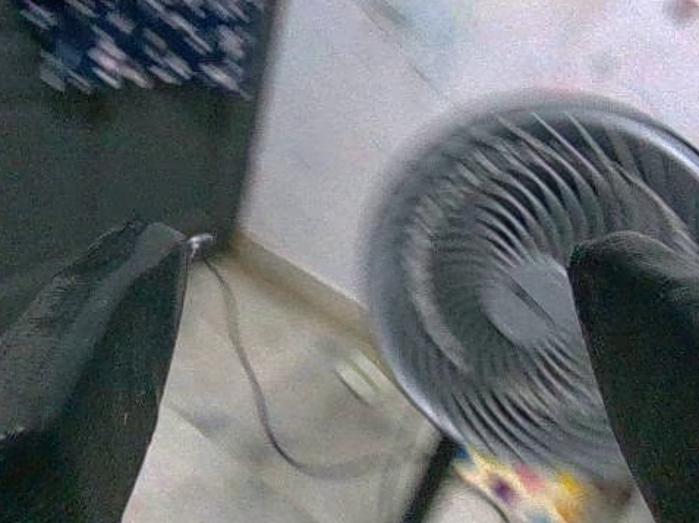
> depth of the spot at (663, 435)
0.078 metres.
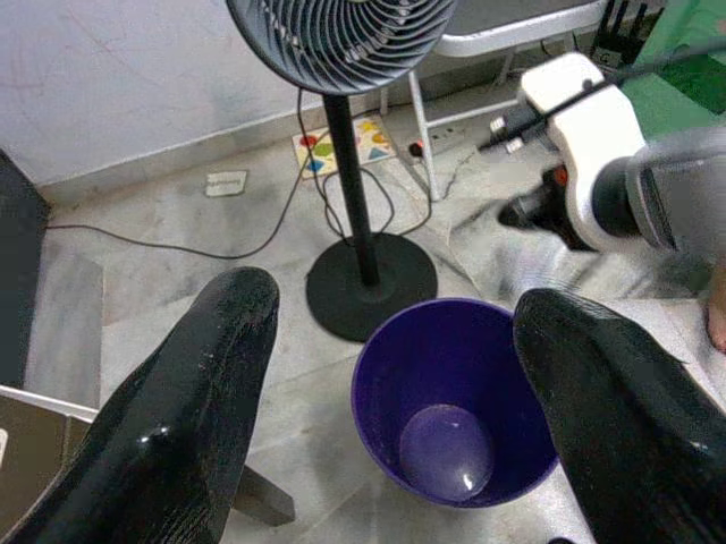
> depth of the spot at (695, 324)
0.925 metres.
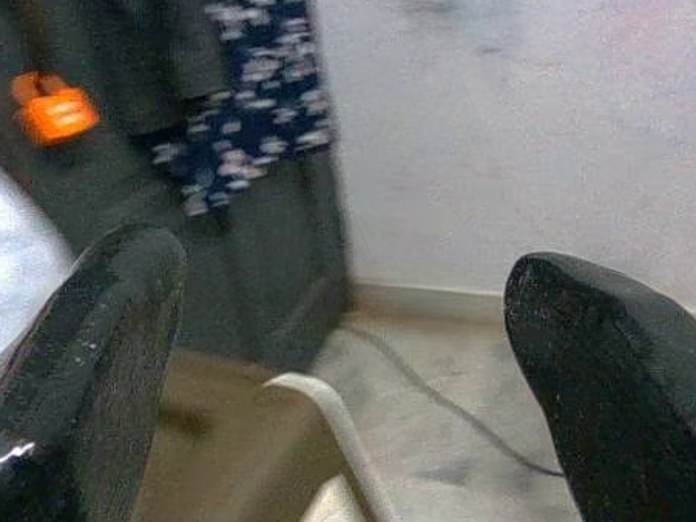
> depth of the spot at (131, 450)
0.079 metres.
